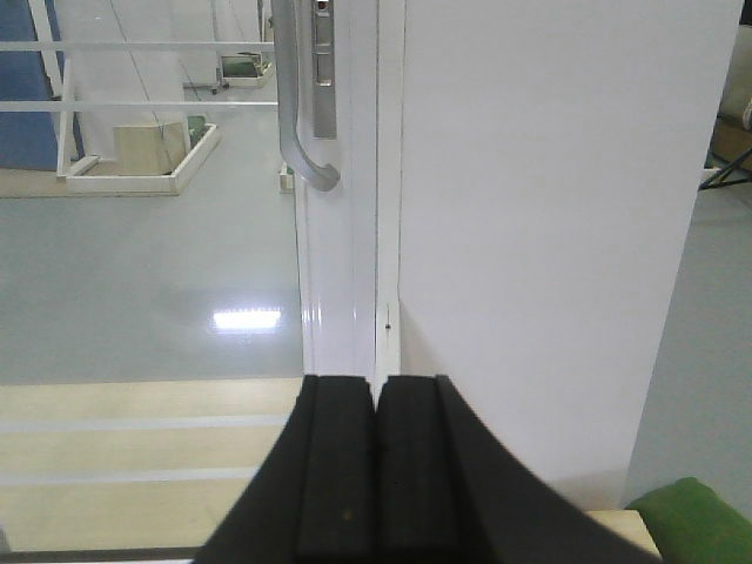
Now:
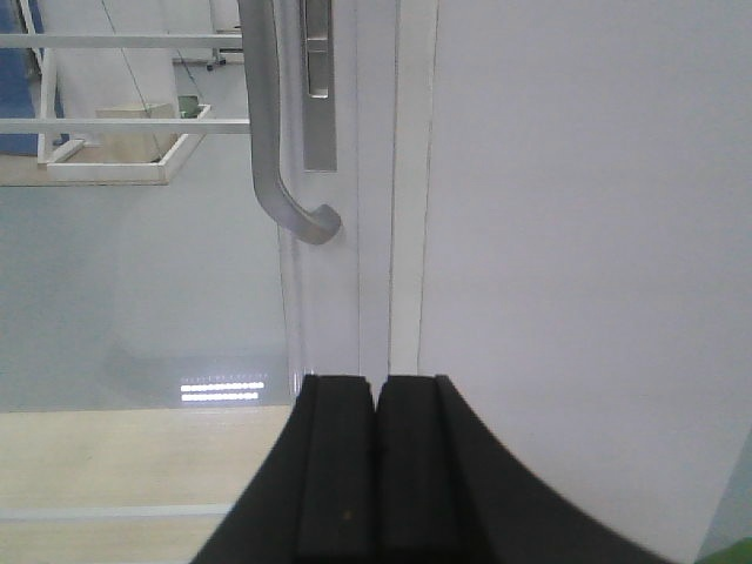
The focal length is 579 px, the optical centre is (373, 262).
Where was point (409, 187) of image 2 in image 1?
[389, 151]
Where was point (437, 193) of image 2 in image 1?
[410, 156]
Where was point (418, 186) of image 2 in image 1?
[396, 151]
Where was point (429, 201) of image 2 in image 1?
[404, 163]
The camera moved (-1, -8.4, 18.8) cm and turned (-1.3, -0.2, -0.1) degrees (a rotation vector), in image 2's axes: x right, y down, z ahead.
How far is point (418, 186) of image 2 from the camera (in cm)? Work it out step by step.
In image 1: (396, 151)
Lens distortion: small
With the camera's turn undone = (396, 151) rotated by (1.3, 0.2, 0.1) degrees = (398, 137)
Shift in y = 137 - 186 = -49 px
Pixels from centre = 137 - 262 = -125 px
Depth = (focal length * move down - pixels from centre * move ahead) / shift = (579 * (-8.4) - (-125) * 18.8) / (-49) = (-4863.6 - (-2350)) / (-49) = -2513.6 / (-49) = 51.3 cm
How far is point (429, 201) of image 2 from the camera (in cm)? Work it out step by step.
In image 1: (404, 163)
Lens distortion: small
With the camera's turn undone = (404, 163) rotated by (1.3, 0.2, 0.1) degrees = (406, 149)
Shift in y = 149 - 201 = -52 px
Pixels from centre = 149 - 262 = -113 px
Depth = (focal length * move down - pixels from centre * move ahead) / shift = (579 * (-8.4) - (-113) * 18.8) / (-52) = (-4863.6 - (-2124.4)) / (-52) = -2739.2 / (-52) = 52.7 cm
